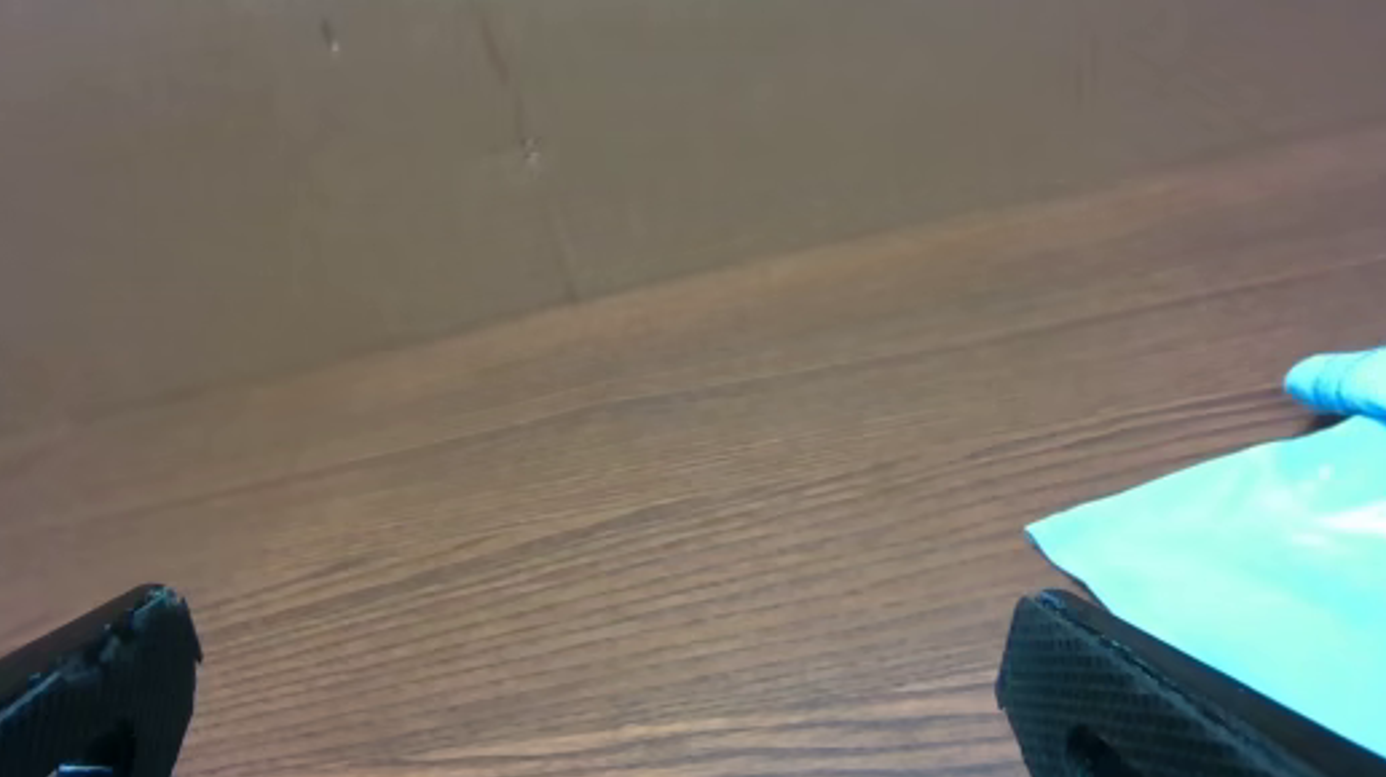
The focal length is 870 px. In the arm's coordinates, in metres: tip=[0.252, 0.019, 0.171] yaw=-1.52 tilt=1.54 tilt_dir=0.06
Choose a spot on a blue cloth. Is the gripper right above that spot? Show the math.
Blue cloth: at (1277, 558)
Spot straight below the gripper: below the picture
Offset right in the picture ≈ 0.183 m
Offset up in the picture ≈ 0.155 m
Picture right, in the arm's axes = (cos(yaw), sin(yaw)) = (cos(-1.52), sin(-1.52)) = (0.051, -0.999)
Picture up, in the arm's axes = (-sin(yaw), cos(yaw)) = (0.999, 0.051)
Move = offset right * picture right + offset up * picture up = 0.183 * (0.051, -0.999) + 0.155 * (0.999, 0.051) = (0.164, -0.175) m
Target = tip + move = (0.252, 0.019) + (0.164, -0.175) = (0.416, -0.156) m
Length of the move = sqrt(0.164^2 + (-0.175)^2) = 0.240 m
Lined up (within 0.02 m)? 0.240 >= 0.02, so no
